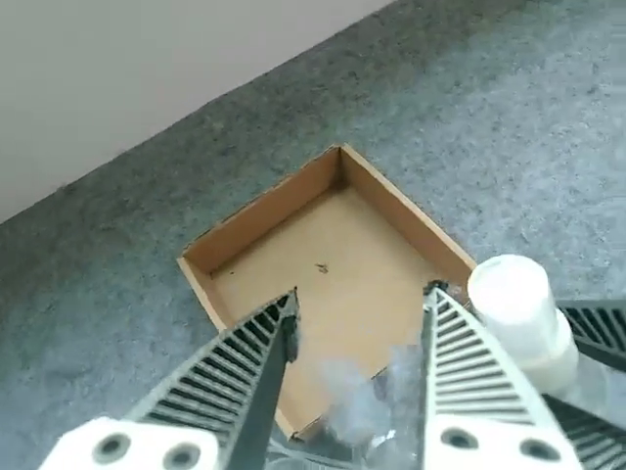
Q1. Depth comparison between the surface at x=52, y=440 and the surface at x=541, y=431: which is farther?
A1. The surface at x=52, y=440.

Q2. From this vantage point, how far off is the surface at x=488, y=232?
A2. Approximately 33 cm.

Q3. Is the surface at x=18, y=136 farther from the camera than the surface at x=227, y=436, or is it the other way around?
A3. The surface at x=18, y=136.

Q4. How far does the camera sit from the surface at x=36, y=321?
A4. Approximately 37 cm.

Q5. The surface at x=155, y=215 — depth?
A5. Approximately 40 cm.

